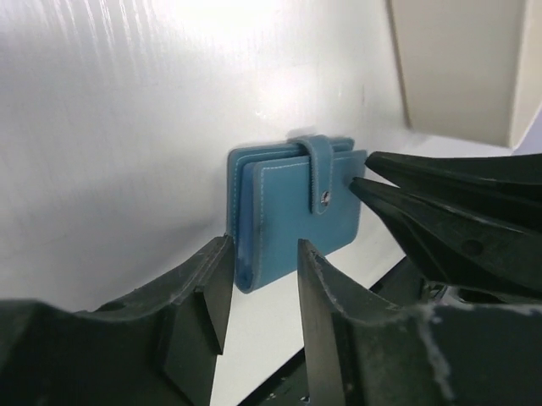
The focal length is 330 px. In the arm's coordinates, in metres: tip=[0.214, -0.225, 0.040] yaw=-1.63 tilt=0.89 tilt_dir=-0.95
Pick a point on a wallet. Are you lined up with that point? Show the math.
Wallet: at (289, 194)
Spot straight below the gripper: (217, 217)
Error right in the image ≈ 0.035 m
Error up in the image ≈ 0.009 m
Image right, in the arm's axes = (cos(yaw), sin(yaw)) = (cos(-1.63), sin(-1.63)) = (-0.059, -0.998)
Image up, in the arm's axes = (-sin(yaw), cos(yaw)) = (0.998, -0.059)
Move = error right × image right + error up × image up = 0.035 × (-0.059, -0.998) + 0.009 × (0.998, -0.059) = (0.007, -0.035) m
Goal = tip + move = (0.214, -0.225) + (0.007, -0.035) = (0.221, -0.260) m
Length of the move = √(0.007² + (-0.035)²) = 0.036 m
Lined up (within 0.02 m)? 0.036 ≥ 0.02, so no
